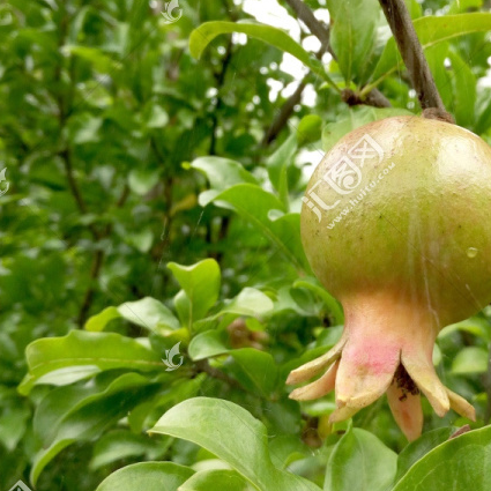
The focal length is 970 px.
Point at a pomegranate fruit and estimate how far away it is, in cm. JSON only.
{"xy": [403, 258], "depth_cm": 23.4}
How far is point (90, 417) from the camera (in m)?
0.34
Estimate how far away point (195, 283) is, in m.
0.35
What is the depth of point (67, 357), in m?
0.33
